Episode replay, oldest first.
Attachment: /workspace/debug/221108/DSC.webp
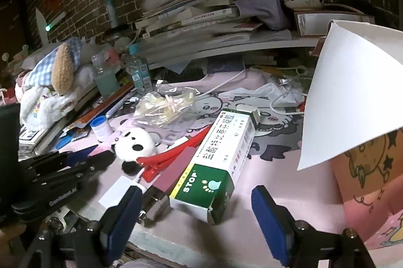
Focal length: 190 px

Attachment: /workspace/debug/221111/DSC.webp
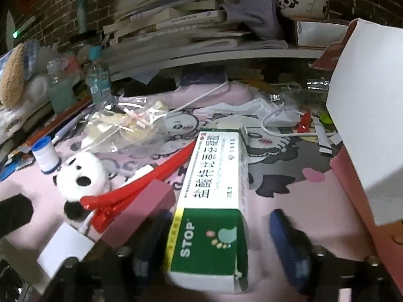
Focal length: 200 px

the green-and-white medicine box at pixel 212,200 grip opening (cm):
4
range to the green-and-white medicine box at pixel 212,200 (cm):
11
